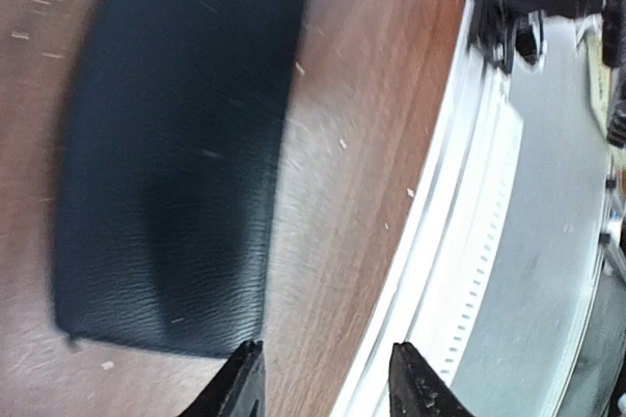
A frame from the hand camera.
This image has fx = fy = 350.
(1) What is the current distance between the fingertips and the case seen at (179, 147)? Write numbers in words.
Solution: Ten centimetres
